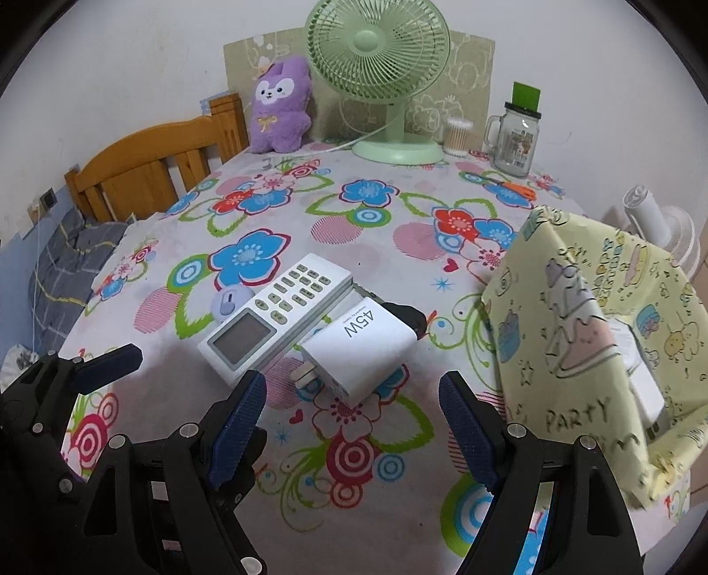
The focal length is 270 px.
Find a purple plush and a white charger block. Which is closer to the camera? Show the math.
Purple plush: at (281, 120), depth ≈ 42.9 cm
White charger block: at (367, 342), depth ≈ 15.6 cm
Compare the depths: 15.6 < 42.9
Closer: white charger block
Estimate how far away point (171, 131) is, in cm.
49.7
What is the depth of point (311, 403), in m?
0.16
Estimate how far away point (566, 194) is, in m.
0.38
